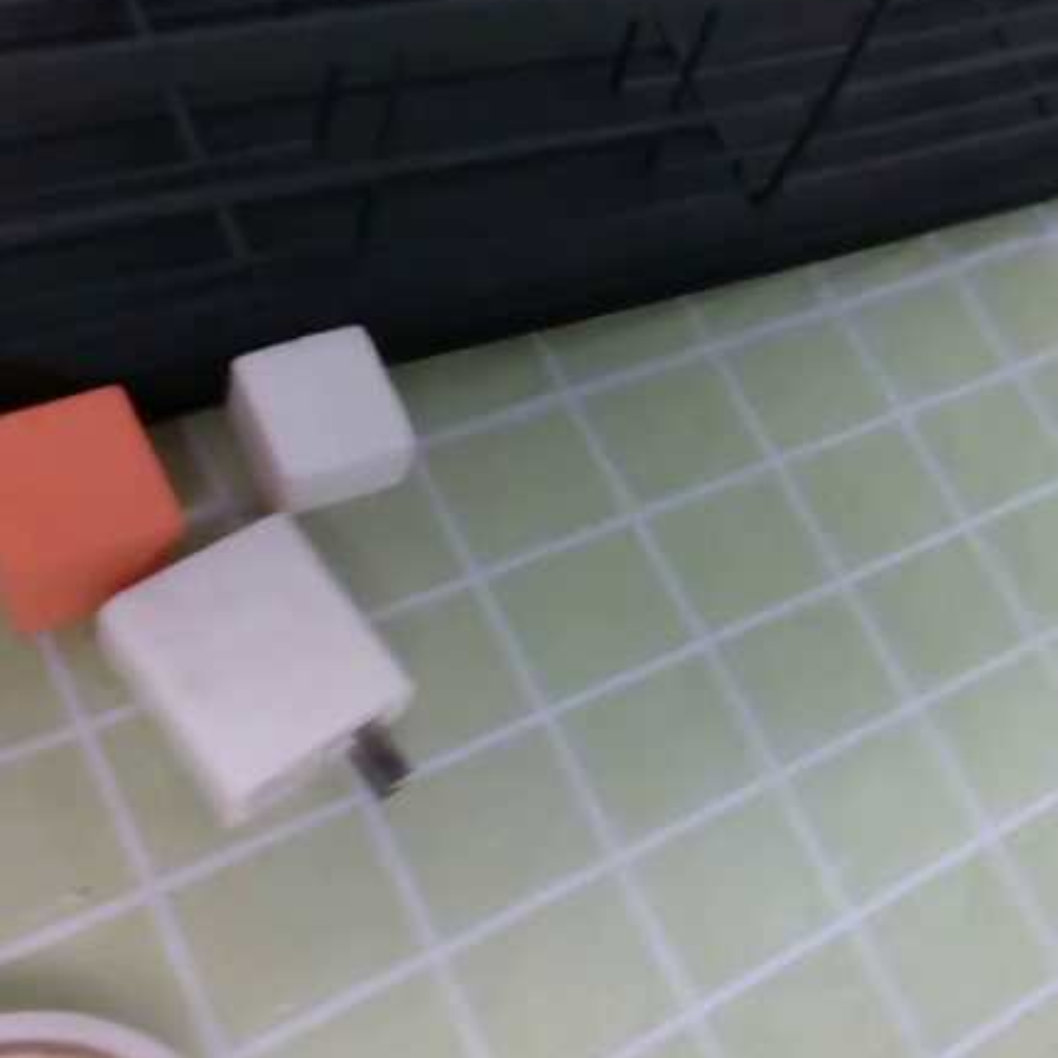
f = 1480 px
Can you measure the orange block near column 62, row 504 to the white charger near column 254, row 659? -> 5.0 cm
Before the grasp: does the white cube fit within a 2 cm grip aperture? Reply YES or NO. -> NO
For this image, determine the depth of the white charger. -> 32.0 cm
What depth would a depth sensor at the camera report for the white cube? -> 35.1 cm
